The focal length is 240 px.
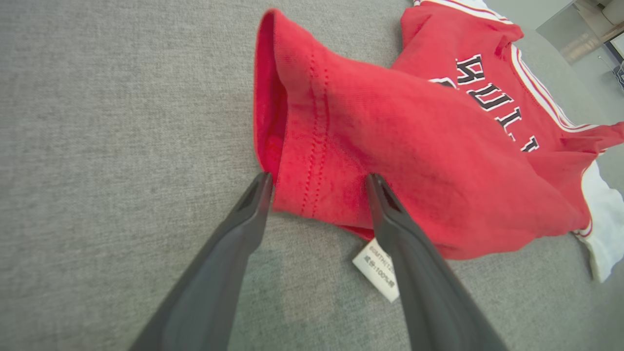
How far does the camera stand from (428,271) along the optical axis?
0.207 feet

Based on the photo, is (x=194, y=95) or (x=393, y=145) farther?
(x=194, y=95)

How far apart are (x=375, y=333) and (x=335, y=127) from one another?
0.324 ft

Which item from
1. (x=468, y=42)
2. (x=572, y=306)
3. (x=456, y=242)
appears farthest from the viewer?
(x=468, y=42)

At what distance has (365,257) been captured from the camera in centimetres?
11.6

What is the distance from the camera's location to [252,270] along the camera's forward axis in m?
0.103

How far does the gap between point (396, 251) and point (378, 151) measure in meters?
0.042

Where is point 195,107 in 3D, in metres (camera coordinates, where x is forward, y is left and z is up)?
(0.121, 0.059, 0.031)

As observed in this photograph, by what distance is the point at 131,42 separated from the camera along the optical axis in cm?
12.4

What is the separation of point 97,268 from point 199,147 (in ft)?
0.200

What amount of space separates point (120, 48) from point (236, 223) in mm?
119

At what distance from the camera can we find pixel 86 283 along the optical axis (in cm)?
8.3

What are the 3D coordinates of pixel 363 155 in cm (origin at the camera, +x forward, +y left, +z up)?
(10.3, -2.2, 0.5)

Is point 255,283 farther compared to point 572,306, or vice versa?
point 572,306

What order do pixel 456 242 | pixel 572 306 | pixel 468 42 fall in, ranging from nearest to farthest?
pixel 456 242 < pixel 572 306 < pixel 468 42

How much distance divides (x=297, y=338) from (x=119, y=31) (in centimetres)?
17.7

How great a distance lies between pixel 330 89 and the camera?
8.9 cm

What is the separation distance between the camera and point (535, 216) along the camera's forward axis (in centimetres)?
12.4

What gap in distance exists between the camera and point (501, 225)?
0.118 meters

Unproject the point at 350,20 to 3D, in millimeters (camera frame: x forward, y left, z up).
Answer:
(202, -33, 127)

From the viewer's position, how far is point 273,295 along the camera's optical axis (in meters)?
0.102

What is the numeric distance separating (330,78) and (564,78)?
1.677 feet

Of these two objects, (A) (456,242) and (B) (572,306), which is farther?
(B) (572,306)
